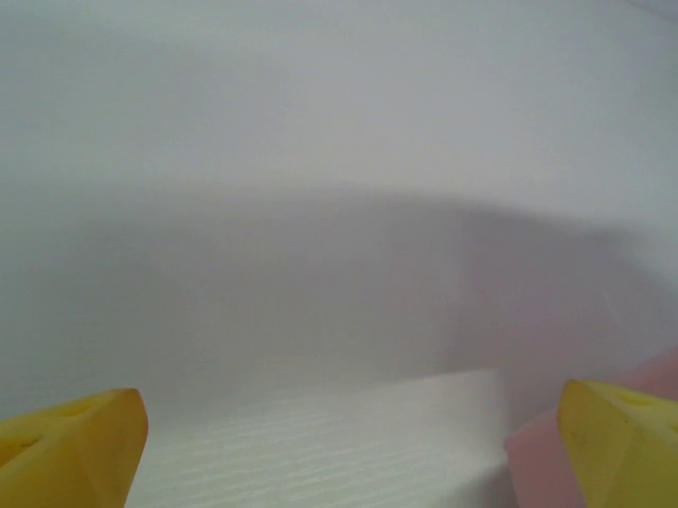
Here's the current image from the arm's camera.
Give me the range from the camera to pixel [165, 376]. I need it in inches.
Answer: It's roughly 6.3in from the lens.
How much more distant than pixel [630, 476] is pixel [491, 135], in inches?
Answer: The gap is 9.5in.
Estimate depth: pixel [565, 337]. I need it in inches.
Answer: 10.6in from the camera.
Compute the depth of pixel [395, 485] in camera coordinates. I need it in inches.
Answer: Around 7.3in.
